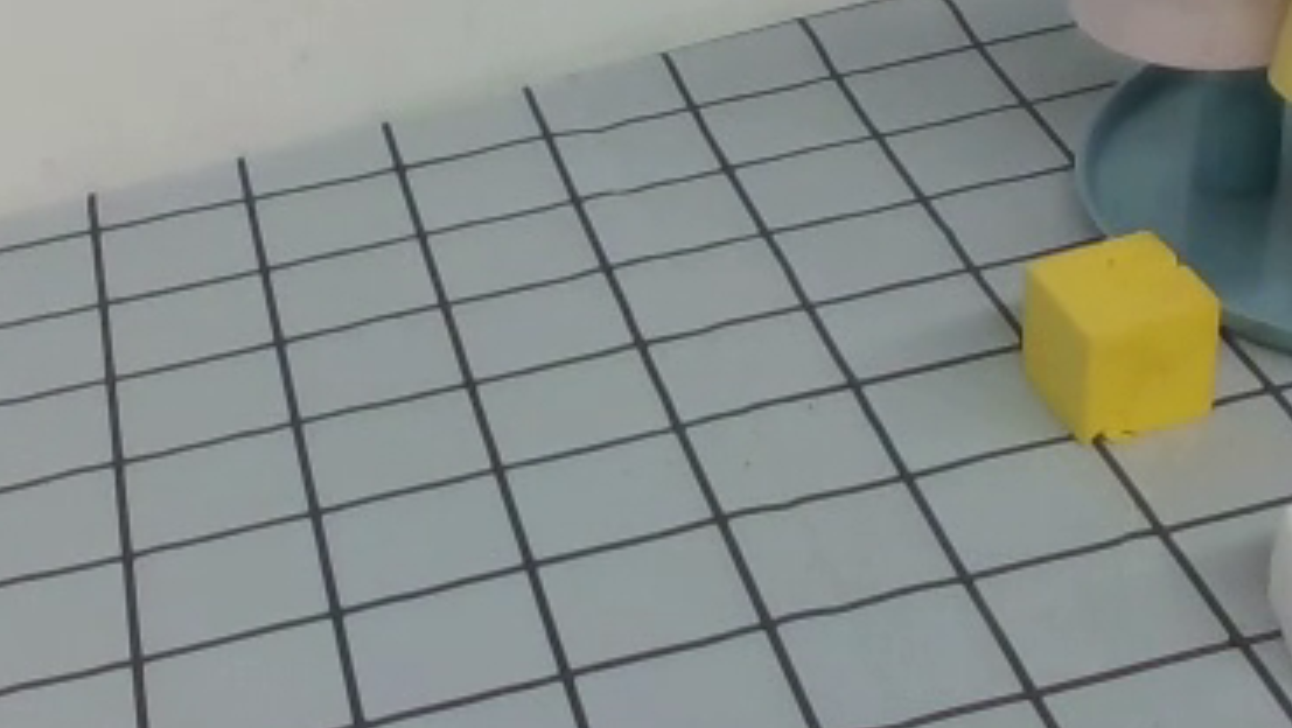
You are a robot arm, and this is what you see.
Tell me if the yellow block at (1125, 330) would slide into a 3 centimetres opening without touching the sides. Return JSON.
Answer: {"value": false}
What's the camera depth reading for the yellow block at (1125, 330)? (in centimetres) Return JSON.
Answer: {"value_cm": 51.9}
